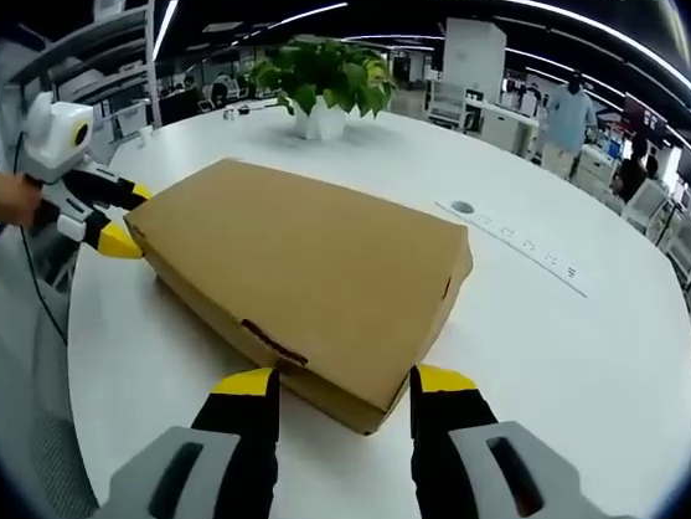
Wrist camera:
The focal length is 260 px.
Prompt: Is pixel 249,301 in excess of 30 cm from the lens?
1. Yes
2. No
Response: 2. No

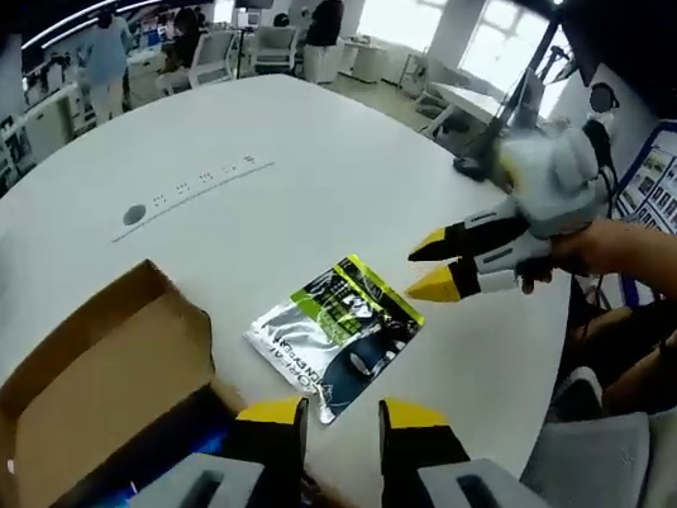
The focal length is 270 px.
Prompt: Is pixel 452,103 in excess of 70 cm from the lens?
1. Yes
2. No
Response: 1. Yes

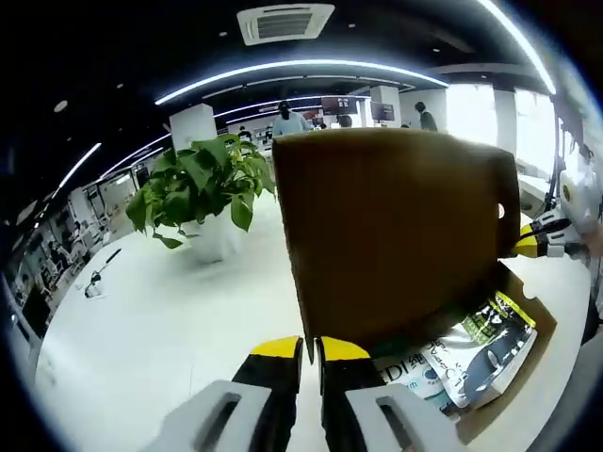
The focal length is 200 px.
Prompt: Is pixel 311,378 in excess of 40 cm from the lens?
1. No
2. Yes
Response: 1. No

